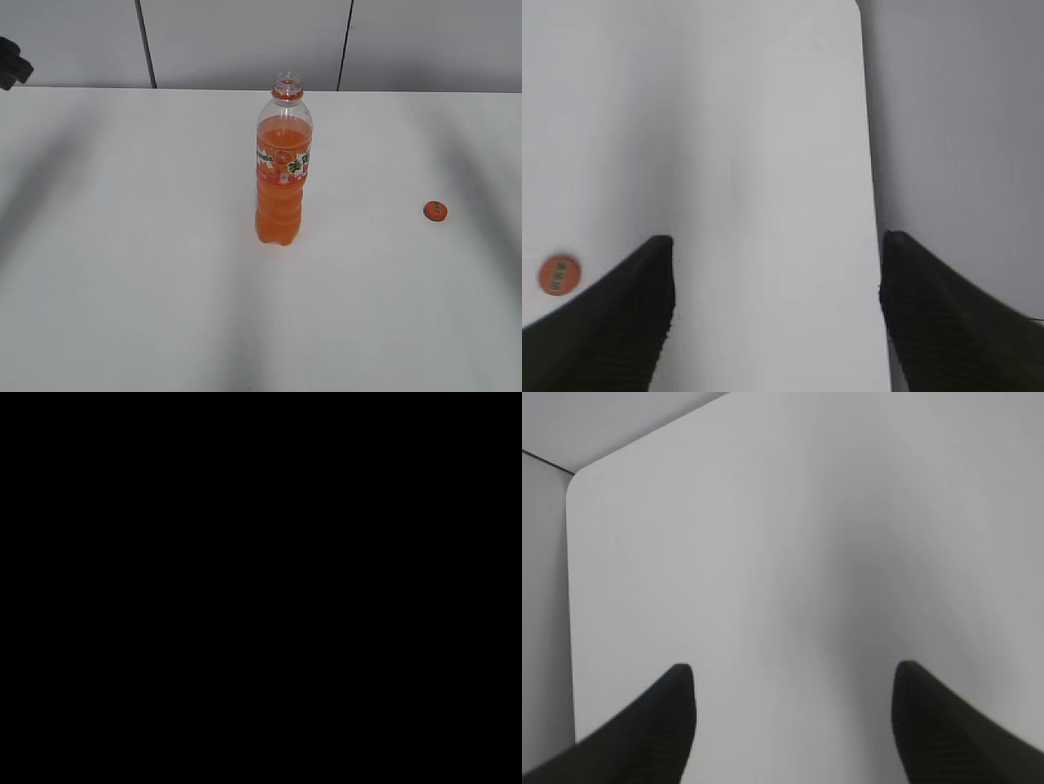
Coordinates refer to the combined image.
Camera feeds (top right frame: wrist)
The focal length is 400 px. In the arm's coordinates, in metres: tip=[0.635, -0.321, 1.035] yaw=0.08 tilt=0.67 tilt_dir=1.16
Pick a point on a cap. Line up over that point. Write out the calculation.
Cap: at (559, 275)
Going straight down, the gripper lands at: (677, 251)
Offset right in the image ≈ -0.087 m
Offset up in the image ≈ -0.017 m
Image right, in the arm's axes = (cos(yaw), sin(yaw)) = (cos(0.08), sin(0.08)) = (0.997, 0.080)
Image up, in the arm's axes = (-sin(yaw), cos(yaw)) = (-0.080, 0.997)
Move = offset right × image right + offset up × image up = -0.087 × (0.997, 0.080) + (-0.017) × (-0.080, 0.997) = (-0.085, -0.024) m
Target = tip + move = (0.635, -0.321) + (-0.085, -0.024) = (0.550, -0.345) m
Length of the move = √((-0.085)² + (-0.024)²) = 0.088 m
Lined up to begin with (within 0.02 m)? 0.088 ≥ 0.02, so no
